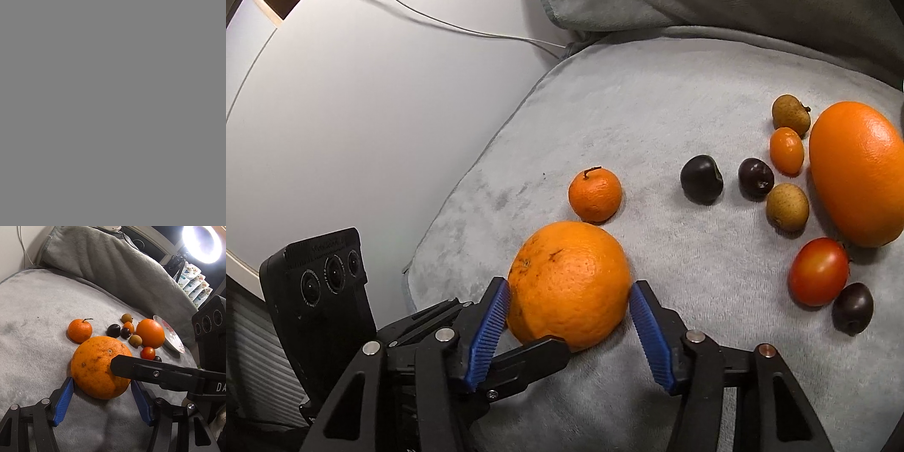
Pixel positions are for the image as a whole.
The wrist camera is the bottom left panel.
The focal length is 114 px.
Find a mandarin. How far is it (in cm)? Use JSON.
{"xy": [79, 330], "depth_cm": 15.3}
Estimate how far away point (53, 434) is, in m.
0.049
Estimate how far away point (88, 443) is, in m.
0.085
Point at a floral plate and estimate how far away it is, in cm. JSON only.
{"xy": [173, 336], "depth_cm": 40.6}
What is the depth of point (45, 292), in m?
0.199
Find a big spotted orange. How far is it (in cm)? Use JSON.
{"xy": [99, 366], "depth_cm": 10.0}
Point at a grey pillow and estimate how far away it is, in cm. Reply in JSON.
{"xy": [114, 263], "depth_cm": 26.5}
